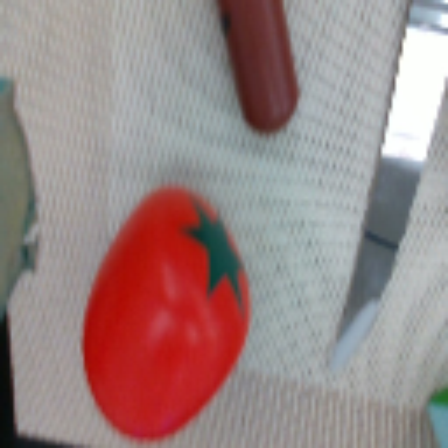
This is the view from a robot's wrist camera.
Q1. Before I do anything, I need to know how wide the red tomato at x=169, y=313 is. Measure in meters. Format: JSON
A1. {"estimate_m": 0.049}

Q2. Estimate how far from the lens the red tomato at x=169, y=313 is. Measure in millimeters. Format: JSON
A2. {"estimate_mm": 127}

